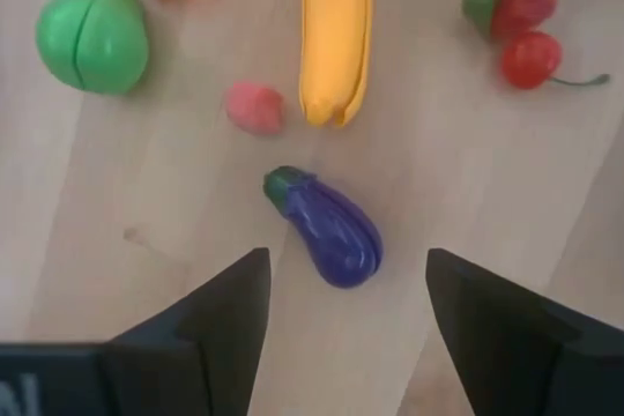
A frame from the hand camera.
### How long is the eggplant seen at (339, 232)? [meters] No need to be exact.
Around 0.07m.

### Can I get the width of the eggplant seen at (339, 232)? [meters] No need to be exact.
Around 0.03m.

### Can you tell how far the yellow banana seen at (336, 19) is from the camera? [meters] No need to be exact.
Around 0.17m.

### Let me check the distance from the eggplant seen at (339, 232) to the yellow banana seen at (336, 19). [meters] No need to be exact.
Around 0.10m.

